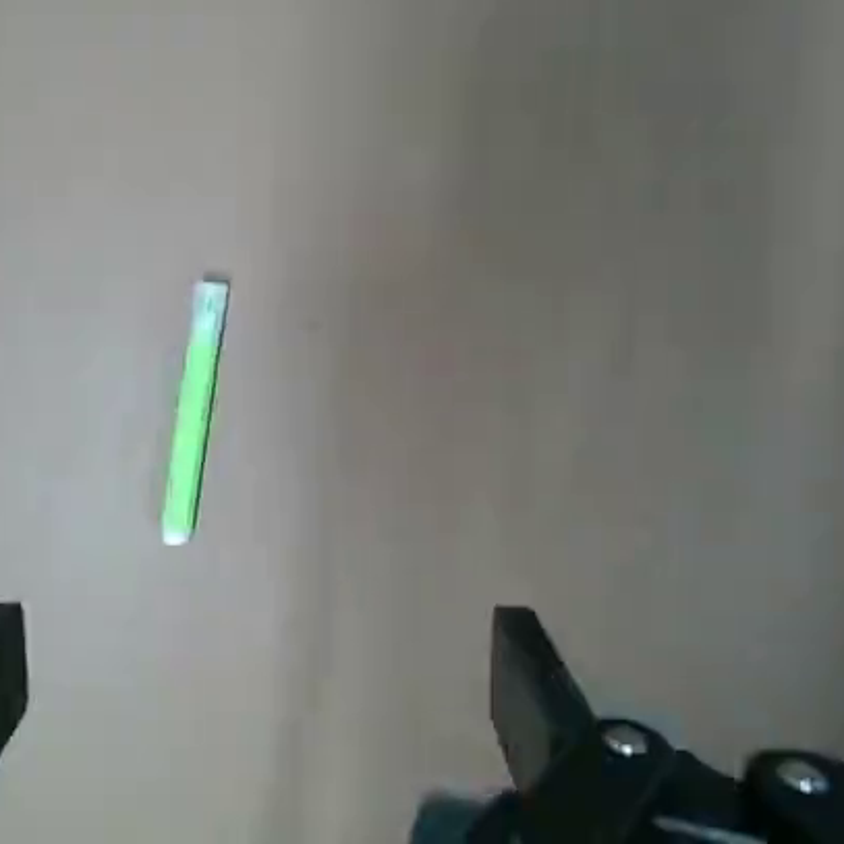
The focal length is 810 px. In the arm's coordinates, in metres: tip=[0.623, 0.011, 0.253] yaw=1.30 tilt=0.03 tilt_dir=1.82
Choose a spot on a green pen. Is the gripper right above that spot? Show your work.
Green pen: at (212, 289)
Going straight down, the gripper lands at: (286, 404)
Gap right in the image ≈ -0.035 m
Gap up in the image ≈ 0.057 m
Image right, in the arm's axes = (cos(yaw), sin(yaw)) = (cos(1.30), sin(1.30)) = (0.267, 0.964)
Image up, in the arm's axes = (-sin(yaw), cos(yaw)) = (-0.964, 0.267)
Move = gap right · image right + gap up · image up = -0.035 · (0.267, 0.964) + 0.057 · (-0.964, 0.267) = (-0.064, -0.019) m
New position = tip + move = (0.623, 0.011) + (-0.064, -0.019) = (0.559, -0.008) m
Distance to move = √((-0.064)² + (-0.019)²) = 0.067 m
Lined up (within 0.02 m)? 0.067 ≥ 0.02, so no
